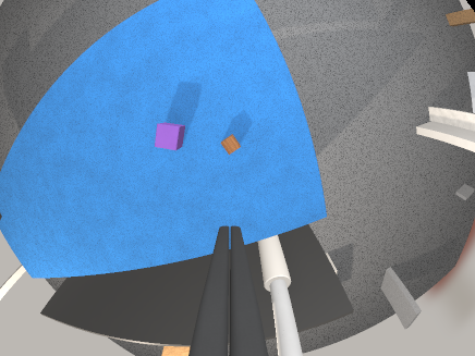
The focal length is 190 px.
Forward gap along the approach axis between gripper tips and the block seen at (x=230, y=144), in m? 0.288 m
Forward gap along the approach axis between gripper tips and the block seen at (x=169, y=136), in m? 0.272 m
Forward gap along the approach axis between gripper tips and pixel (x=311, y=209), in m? 0.311 m
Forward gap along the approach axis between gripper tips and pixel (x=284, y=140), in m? 0.314 m
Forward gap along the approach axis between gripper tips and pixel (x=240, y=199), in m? 0.316 m
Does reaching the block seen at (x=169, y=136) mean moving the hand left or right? left
